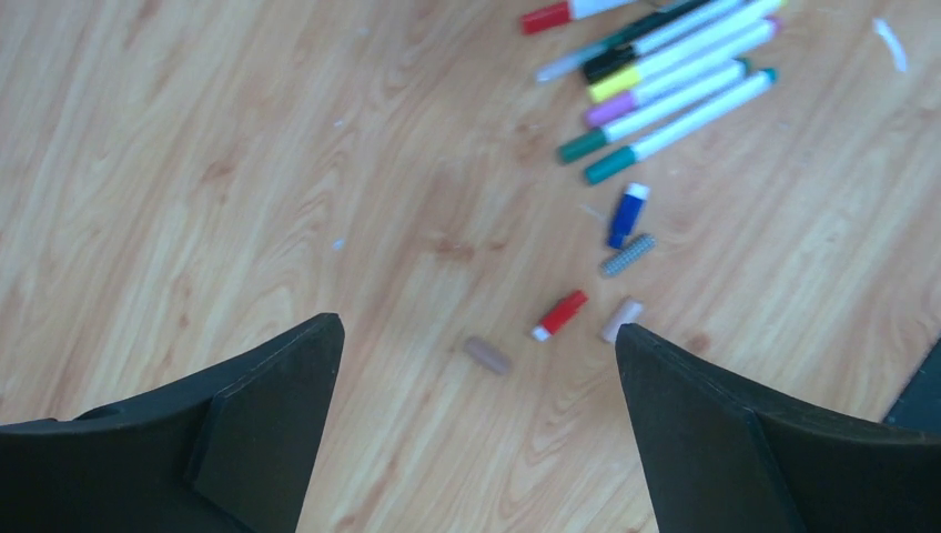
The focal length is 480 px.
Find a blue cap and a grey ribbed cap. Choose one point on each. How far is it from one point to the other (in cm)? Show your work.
Blue cap: pixel (629, 214), depth ≈ 29.2 cm
Grey ribbed cap: pixel (627, 253), depth ≈ 29.8 cm
Offset in the image plane ≈ 2.4 cm
Depth offset = 29.8 − 29.2 = 0.6 cm
Total distance = √(offset in the image plane² + depth offset²) = √(2.4² + 0.6²) = 2.5 cm
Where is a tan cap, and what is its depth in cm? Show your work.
Location: (487, 355)
Edge pixels: (465, 341), (508, 370)
Span in pixels = √((508 − 465)² + (370 − 341)²) = 52 px
Real span ≈ 3.4 cm
Depth = focal length × real span ÷ span in pixels = 480 × 3.4 ÷ 52 = 31.4 cm
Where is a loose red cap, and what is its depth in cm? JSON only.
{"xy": [560, 314], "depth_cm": 30.1}
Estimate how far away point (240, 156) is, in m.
0.342
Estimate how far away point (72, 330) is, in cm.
36.9
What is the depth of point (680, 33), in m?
0.288
